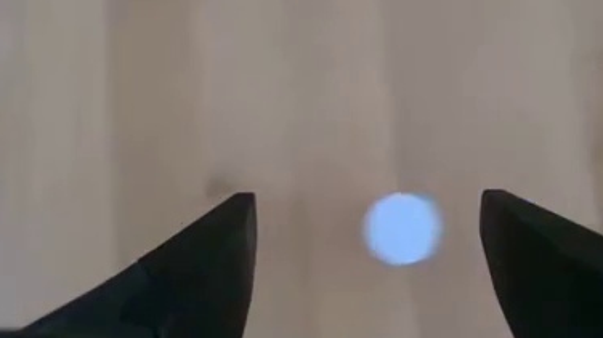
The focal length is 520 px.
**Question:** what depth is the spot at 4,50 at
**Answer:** 27.6 centimeters

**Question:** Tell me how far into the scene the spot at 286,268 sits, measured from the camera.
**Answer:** 25.7 centimeters

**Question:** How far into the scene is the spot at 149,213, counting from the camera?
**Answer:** 26.4 centimeters

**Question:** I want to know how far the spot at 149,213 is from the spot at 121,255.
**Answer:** 2.5 centimeters

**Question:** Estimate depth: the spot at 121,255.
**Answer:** 26.5 centimeters

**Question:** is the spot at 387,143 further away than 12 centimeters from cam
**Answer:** Yes

